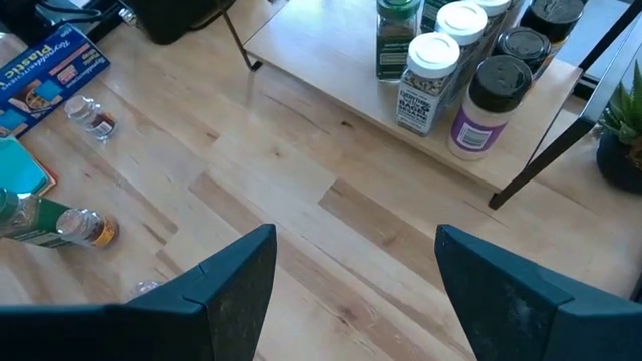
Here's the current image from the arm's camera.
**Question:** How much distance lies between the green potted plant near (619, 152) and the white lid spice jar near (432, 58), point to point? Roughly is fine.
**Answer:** 9 inches

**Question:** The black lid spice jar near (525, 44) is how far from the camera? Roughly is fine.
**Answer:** 11 inches

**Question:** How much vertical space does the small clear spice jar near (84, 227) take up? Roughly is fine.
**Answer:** 2 inches

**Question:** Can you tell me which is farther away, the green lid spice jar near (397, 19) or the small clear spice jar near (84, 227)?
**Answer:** the small clear spice jar

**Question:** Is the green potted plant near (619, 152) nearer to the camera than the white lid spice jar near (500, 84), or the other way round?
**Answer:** the white lid spice jar

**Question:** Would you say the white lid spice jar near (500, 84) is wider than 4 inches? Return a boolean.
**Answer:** false

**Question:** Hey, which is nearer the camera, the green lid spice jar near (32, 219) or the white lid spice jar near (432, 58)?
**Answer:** the white lid spice jar

